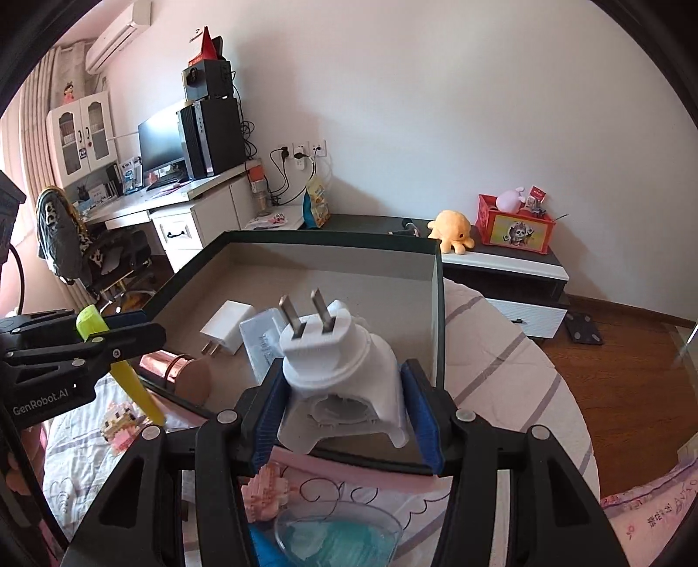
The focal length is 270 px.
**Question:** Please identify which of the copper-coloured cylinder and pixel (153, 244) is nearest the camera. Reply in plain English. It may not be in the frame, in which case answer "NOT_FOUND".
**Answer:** Going with the copper-coloured cylinder.

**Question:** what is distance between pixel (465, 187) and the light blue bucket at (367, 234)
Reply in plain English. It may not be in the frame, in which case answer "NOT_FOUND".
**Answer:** NOT_FOUND

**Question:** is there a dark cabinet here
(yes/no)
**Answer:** yes

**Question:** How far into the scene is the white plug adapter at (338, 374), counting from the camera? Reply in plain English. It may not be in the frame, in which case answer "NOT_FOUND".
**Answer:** It's 8.9 centimetres away.

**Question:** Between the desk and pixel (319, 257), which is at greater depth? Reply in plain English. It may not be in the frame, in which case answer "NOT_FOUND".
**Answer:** I think the desk.

